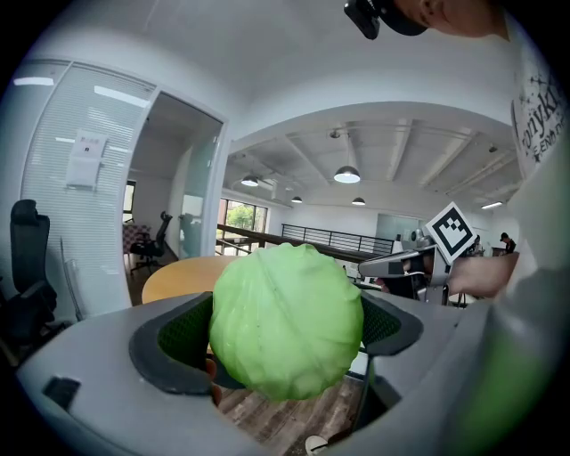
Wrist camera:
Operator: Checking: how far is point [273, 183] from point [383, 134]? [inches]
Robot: Roughly 148.1 in in a straight line.
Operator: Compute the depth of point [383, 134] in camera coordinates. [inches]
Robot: The depth is 105.7 in.
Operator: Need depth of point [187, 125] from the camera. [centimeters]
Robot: About 216.1 cm from the camera.
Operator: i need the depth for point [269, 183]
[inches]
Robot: The camera is 192.3 in from point [269, 183].
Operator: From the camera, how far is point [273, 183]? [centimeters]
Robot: That's 470.3 cm.
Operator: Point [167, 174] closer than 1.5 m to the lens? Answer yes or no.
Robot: No.
